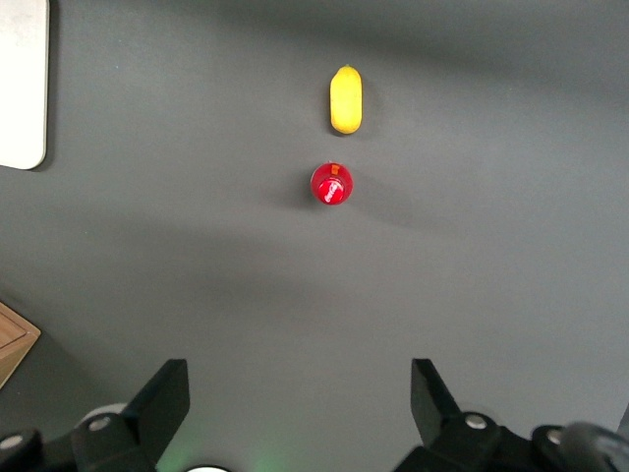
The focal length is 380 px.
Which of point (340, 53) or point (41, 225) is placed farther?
point (41, 225)

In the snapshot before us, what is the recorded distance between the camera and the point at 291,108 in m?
0.538

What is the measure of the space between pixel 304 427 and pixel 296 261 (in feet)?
0.986

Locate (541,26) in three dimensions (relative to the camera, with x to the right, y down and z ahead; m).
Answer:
(0.302, -0.287, 0.510)

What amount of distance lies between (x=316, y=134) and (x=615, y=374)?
0.628m

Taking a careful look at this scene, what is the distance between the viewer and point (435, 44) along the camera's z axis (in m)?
0.517

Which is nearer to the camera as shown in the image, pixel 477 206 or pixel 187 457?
pixel 477 206

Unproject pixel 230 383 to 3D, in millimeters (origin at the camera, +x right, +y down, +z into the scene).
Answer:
(-149, 249, 637)

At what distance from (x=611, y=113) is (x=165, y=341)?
0.759m

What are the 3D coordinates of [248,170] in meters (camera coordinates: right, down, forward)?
(-0.104, -0.097, 0.557)

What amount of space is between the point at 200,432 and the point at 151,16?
66.3cm

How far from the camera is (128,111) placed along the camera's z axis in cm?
54.3

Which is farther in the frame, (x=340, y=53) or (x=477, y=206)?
(x=477, y=206)

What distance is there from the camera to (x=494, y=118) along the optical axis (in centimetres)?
53.6

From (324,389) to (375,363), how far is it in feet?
0.322

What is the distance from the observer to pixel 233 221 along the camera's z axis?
22.63 inches

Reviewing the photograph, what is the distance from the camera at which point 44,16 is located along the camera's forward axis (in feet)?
1.690

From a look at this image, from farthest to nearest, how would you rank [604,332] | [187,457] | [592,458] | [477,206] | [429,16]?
[187,457] → [604,332] → [477,206] → [429,16] → [592,458]

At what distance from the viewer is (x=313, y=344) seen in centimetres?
61.8

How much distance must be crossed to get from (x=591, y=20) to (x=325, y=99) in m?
0.373

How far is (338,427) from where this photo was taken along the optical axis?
0.652m

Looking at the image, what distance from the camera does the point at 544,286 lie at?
0.590 meters

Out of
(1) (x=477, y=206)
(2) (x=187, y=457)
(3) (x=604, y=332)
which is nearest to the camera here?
(1) (x=477, y=206)
